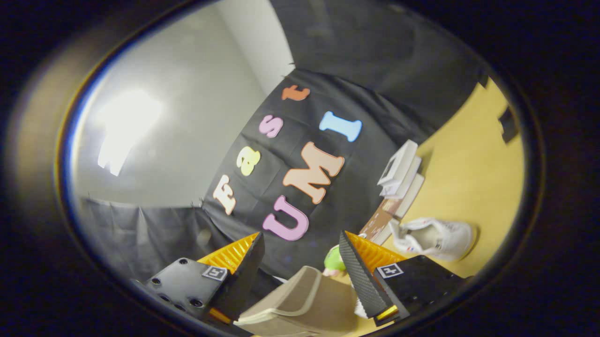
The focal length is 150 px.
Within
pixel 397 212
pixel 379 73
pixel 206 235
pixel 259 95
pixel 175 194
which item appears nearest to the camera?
pixel 397 212

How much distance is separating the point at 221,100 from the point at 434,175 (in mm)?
2087

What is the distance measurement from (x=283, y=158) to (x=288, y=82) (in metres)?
0.902

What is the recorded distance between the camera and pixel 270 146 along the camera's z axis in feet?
3.823

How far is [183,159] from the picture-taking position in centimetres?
135.2

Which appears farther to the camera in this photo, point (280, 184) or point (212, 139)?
point (212, 139)

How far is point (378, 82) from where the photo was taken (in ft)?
2.435

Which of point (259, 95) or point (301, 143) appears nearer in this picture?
point (301, 143)

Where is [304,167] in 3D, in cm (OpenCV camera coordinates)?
(1.2, -5.2, 103.1)

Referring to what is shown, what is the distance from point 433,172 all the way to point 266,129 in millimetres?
1187

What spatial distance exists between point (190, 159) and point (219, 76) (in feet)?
4.017

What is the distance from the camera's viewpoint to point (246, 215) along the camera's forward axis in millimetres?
1093

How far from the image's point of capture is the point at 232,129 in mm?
1797

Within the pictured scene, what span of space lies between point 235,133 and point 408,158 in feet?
6.452

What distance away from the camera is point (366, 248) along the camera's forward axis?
0.327ft

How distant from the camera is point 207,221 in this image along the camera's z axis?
3.820 feet

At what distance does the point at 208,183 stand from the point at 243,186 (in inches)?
29.50

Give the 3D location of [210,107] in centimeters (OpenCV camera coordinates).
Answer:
(-109.3, -91.0, 142.2)

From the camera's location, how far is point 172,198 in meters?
1.325

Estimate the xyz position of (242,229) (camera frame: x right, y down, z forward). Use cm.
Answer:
(-47.1, 49.1, 106.1)

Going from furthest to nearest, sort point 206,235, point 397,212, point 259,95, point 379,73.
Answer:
1. point 259,95
2. point 206,235
3. point 379,73
4. point 397,212

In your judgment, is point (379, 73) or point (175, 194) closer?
point (379, 73)

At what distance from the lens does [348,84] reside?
0.956 metres
